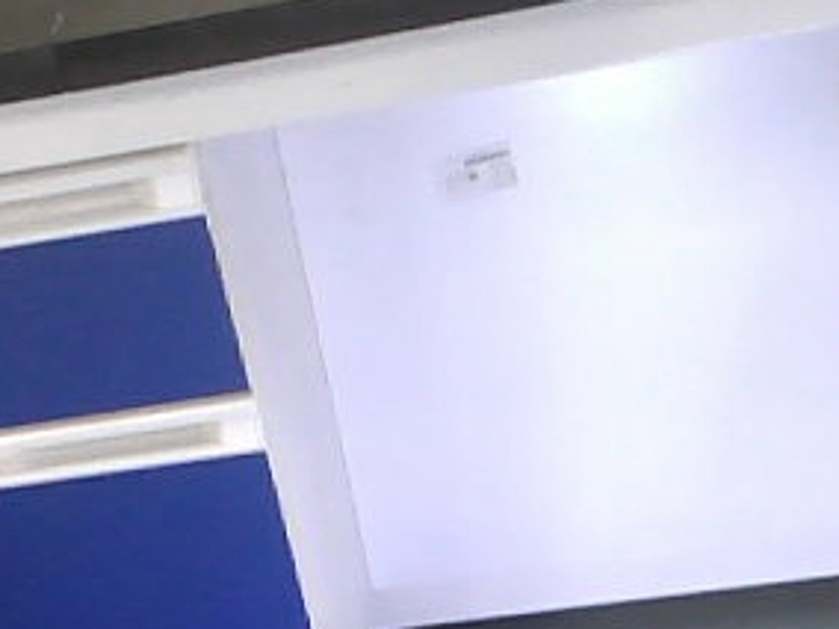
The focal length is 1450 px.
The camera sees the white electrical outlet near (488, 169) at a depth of 1080 millimeters.
